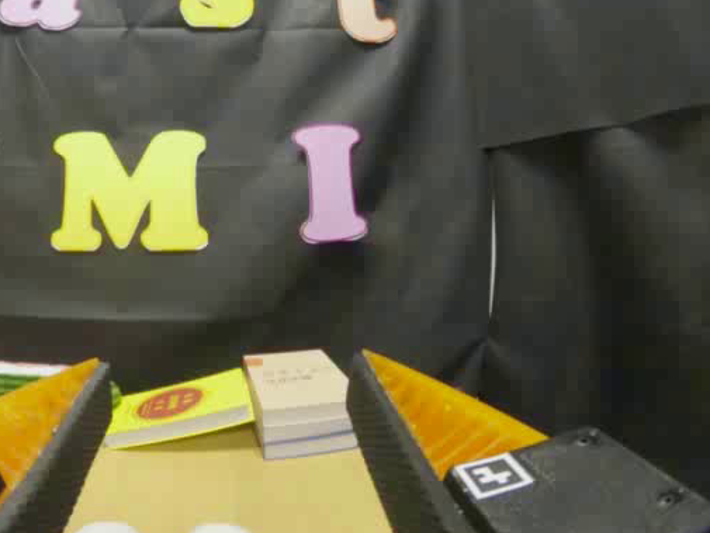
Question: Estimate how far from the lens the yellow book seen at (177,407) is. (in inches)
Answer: Around 27.6 inches

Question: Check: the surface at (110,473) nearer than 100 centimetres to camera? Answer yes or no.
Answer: Yes

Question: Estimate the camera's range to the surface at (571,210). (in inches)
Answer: Around 33.7 inches

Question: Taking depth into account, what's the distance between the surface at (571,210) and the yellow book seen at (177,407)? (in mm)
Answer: Around 847 millimetres

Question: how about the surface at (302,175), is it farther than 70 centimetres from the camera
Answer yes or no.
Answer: Yes

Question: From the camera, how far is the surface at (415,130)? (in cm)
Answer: Around 101.1 centimetres

